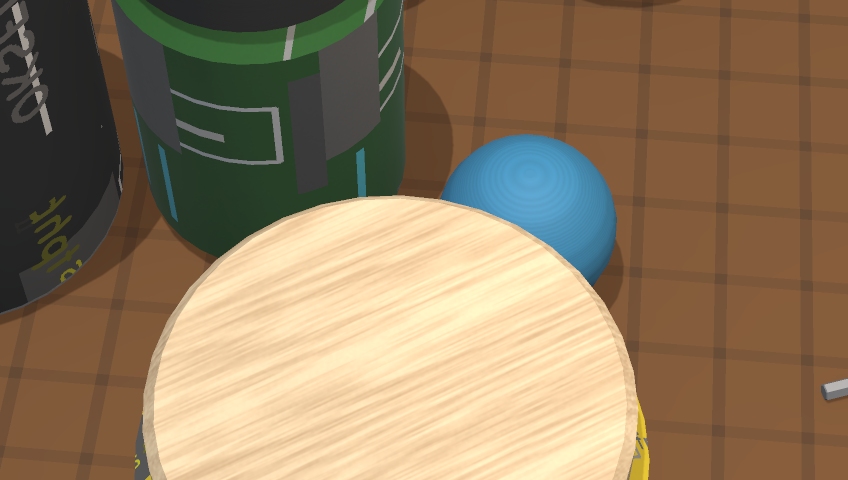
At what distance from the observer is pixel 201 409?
0.324 m

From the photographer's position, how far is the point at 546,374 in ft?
1.074

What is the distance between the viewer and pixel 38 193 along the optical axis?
42.6 cm

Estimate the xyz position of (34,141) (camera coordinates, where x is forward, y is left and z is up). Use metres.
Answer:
(0.412, 0.080, 0.020)

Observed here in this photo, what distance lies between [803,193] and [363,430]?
186mm

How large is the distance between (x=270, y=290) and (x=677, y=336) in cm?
14.4

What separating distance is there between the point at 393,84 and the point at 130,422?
0.094m

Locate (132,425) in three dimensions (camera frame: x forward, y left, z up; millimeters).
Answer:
(442, 64, -41)

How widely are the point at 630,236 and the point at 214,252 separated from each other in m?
0.096

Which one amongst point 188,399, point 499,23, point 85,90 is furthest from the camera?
point 499,23

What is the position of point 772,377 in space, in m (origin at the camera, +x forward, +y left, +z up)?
(0.448, -0.077, -0.031)

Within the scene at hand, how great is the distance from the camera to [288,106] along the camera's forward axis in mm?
406

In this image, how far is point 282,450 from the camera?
0.320m

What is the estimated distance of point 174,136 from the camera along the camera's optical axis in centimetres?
42.3

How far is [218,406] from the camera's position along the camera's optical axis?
32.4cm

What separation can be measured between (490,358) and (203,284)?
5.0 centimetres

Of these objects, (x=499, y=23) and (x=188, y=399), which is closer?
(x=188, y=399)

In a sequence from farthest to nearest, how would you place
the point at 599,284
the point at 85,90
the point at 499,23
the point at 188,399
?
the point at 499,23, the point at 599,284, the point at 85,90, the point at 188,399

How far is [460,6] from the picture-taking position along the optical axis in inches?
19.85

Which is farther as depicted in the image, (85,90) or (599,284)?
(599,284)

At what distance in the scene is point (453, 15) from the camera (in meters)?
0.503

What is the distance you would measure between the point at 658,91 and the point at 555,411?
0.595ft
